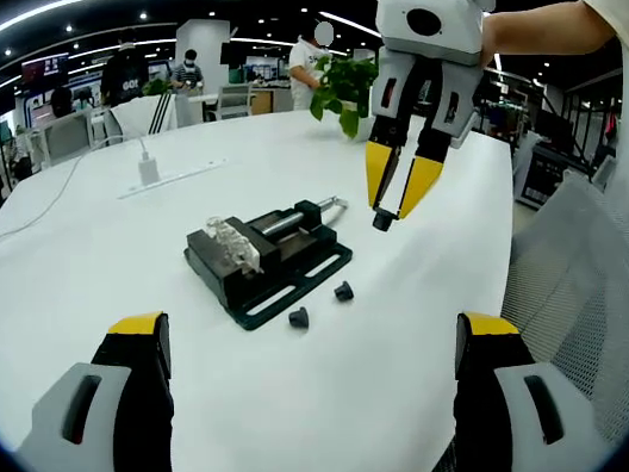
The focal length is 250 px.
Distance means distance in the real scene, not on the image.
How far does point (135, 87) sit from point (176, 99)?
1.209m

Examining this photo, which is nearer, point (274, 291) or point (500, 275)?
point (274, 291)

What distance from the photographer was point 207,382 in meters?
0.156

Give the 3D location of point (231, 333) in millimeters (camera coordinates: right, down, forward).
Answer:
(-70, 85, 198)

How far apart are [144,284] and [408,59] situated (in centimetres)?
33.0

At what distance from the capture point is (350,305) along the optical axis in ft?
0.771

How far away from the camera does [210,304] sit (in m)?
0.221

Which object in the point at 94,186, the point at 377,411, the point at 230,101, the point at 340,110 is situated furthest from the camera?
the point at 230,101

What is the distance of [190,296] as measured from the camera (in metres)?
0.225

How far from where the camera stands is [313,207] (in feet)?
0.967

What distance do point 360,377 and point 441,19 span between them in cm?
25.5

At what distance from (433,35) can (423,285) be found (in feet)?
0.786

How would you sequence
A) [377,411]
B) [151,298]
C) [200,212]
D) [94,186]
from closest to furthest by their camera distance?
[377,411] → [151,298] → [200,212] → [94,186]

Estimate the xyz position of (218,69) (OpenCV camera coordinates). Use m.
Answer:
(-1.976, -3.373, 4.094)

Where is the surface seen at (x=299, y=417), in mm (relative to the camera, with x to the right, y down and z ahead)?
(-9, 127, 142)

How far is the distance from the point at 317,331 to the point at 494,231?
0.357 metres

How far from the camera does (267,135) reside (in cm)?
81.2

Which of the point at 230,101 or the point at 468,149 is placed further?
the point at 230,101

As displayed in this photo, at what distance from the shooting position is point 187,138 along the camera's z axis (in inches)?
30.66

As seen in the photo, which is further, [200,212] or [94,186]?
[94,186]

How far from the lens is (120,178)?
46.9cm

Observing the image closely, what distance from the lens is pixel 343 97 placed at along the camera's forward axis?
26.35 inches

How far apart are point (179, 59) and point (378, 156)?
563.8 cm
